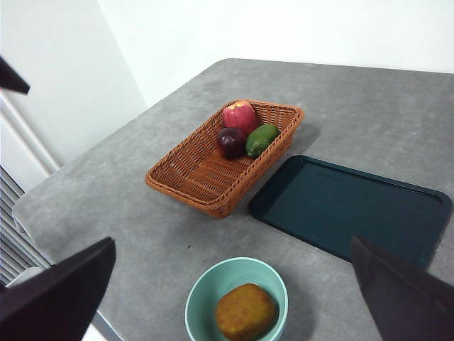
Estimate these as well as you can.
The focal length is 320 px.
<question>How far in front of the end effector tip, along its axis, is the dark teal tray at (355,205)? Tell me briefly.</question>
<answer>33.3 cm or so.</answer>
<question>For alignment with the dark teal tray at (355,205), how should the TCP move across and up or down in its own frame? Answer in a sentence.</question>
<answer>Move the gripper 18.7 cm to the right and 15.7 cm down.</answer>
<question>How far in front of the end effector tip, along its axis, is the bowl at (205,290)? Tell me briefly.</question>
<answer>22.2 cm or so.</answer>
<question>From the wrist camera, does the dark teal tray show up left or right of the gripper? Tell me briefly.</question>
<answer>right</answer>
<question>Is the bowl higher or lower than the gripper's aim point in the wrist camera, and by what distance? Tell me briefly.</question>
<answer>22.1 cm down relative to the gripper axis.</answer>
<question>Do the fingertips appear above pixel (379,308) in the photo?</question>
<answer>Yes.</answer>
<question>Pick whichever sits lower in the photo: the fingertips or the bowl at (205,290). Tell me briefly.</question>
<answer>In the photo, the bowl at (205,290) appears lower than the fingertips.</answer>
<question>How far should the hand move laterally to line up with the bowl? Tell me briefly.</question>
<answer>Estimate: 3.5 cm to the left.</answer>
